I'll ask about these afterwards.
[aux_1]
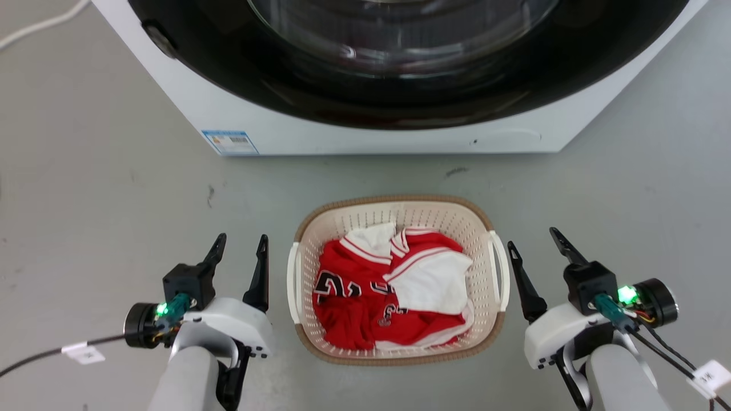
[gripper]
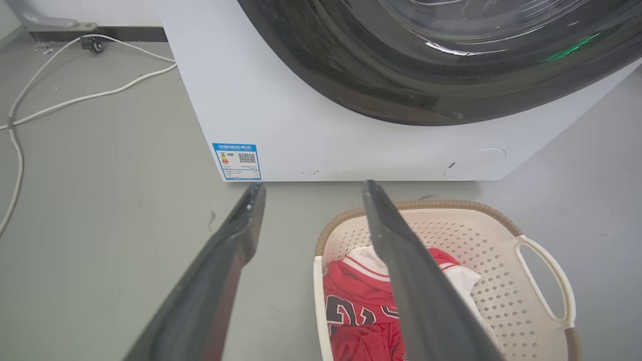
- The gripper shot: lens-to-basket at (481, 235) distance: 39 centimetres
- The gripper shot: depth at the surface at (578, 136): 72 centimetres
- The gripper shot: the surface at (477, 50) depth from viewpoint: 28 centimetres
